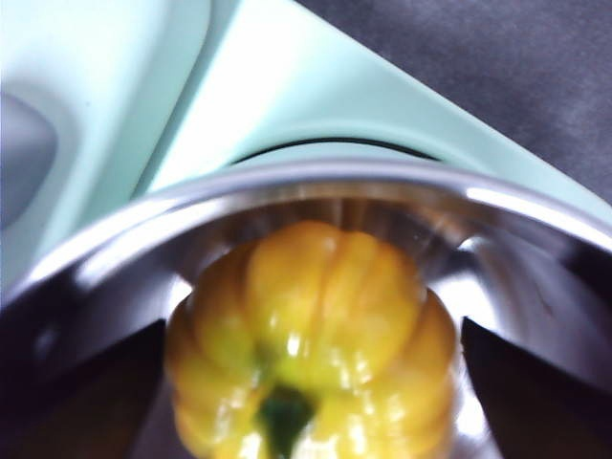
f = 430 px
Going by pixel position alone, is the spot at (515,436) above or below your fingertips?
below
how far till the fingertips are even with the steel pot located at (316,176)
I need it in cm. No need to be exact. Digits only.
3
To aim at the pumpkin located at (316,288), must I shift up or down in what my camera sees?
up
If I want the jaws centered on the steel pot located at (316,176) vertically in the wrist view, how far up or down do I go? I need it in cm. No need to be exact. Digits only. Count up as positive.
4
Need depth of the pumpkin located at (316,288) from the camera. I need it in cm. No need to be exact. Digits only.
10
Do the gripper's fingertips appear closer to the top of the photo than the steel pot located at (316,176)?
no
